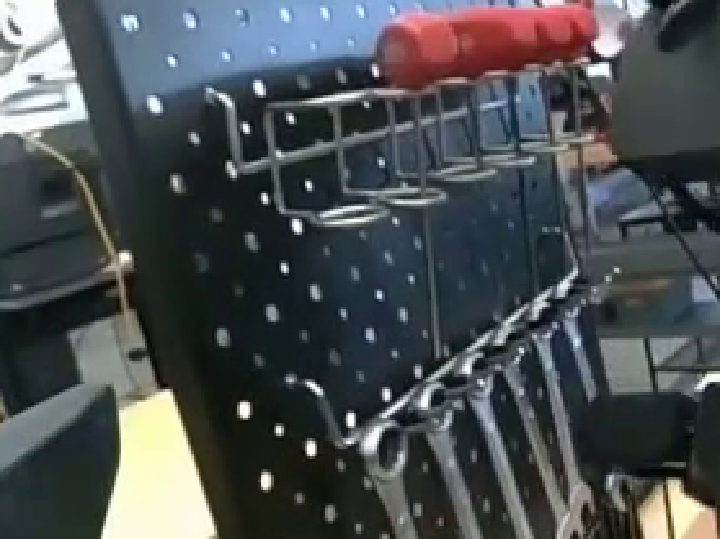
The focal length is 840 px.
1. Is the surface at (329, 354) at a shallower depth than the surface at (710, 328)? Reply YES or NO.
YES.
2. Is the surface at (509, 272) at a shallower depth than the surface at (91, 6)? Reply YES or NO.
NO.
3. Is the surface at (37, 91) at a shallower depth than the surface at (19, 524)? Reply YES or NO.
NO.
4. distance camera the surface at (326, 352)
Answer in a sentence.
In camera coordinates, the surface at (326, 352) has a depth of 12.8in.
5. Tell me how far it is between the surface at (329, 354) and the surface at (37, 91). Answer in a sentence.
The distance from the surface at (329, 354) to the surface at (37, 91) is 137.6in.
